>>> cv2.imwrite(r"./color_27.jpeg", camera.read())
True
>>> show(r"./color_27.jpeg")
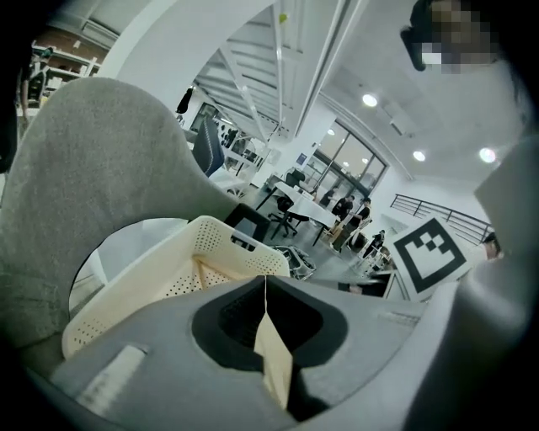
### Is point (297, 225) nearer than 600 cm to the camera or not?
Yep

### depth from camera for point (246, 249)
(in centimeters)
33

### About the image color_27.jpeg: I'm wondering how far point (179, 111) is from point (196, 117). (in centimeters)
555

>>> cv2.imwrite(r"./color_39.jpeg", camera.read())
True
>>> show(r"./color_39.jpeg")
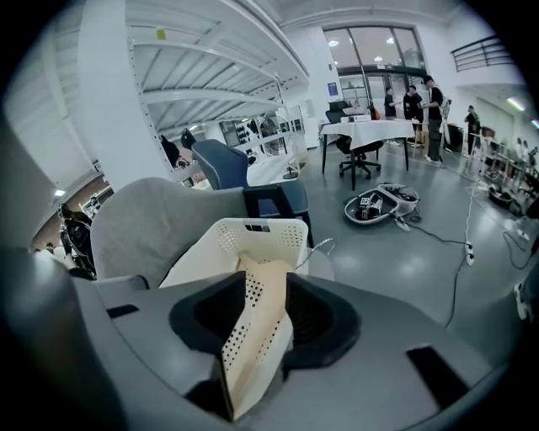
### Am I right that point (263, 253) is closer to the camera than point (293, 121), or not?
Yep

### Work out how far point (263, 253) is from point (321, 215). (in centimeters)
95

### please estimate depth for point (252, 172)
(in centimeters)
166

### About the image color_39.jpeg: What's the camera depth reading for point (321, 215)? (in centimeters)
114

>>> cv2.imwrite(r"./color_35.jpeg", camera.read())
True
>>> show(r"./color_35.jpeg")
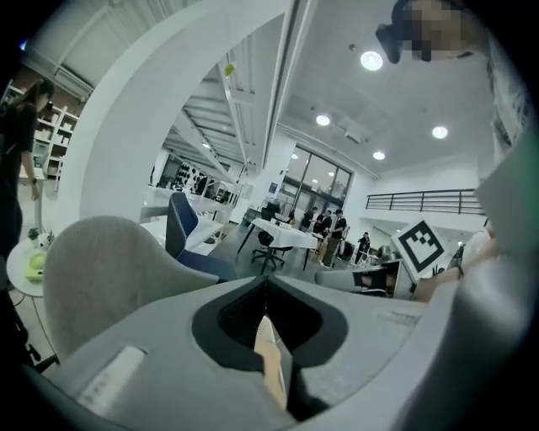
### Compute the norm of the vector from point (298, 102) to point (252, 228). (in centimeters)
523

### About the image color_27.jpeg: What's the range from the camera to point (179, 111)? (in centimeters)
79

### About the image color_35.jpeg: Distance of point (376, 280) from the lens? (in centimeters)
12

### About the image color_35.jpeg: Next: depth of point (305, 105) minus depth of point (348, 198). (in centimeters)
-157

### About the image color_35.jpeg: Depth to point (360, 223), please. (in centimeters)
563

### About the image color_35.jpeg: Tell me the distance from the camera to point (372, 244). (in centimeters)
539

